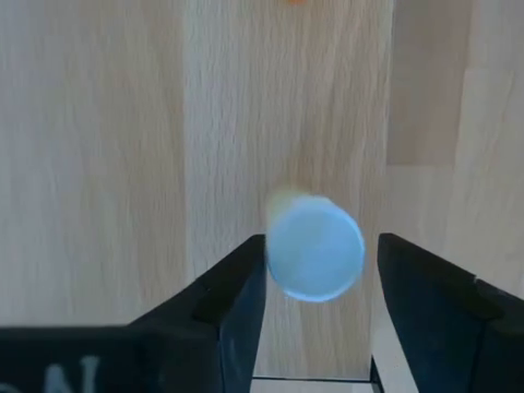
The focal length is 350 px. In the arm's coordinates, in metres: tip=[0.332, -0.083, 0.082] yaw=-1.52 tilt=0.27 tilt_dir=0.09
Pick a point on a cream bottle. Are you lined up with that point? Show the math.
Cream bottle: pixel (314, 248)
Going straight down, the gripper lands at: (319, 254)
Offset right in the image ≈ -0.002 m
Offset up in the image ≈ 0.005 m
Image right, in the arm's axes = (cos(yaw), sin(yaw)) = (cos(-1.52), sin(-1.52)) = (0.051, -0.999)
Image up, in the arm's axes = (-sin(yaw), cos(yaw)) = (0.999, 0.051)
Move = offset right × image right + offset up × image up = -0.002 × (0.051, -0.999) + 0.005 × (0.999, 0.051) = (0.005, 0.002) m
Goal = tip + move = (0.332, -0.083) + (0.005, 0.002) = (0.337, -0.081) m
Distance to move = √(0.005² + 0.002²) = 0.005 m
Lined up (within 0.02 m)? 0.005 < 0.02, so yes
